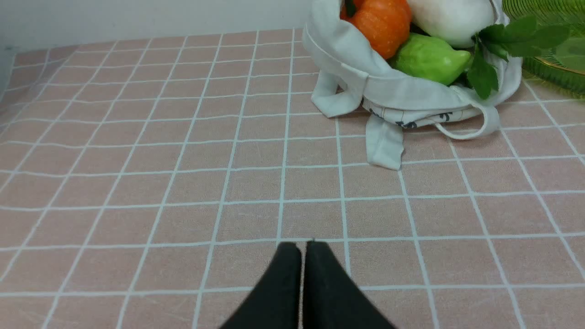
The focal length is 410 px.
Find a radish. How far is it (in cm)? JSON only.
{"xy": [450, 18], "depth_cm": 35.0}
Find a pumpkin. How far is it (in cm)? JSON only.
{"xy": [381, 23], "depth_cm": 35.6}
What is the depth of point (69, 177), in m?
0.350
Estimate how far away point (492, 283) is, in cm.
25.5
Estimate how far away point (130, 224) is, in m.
0.307
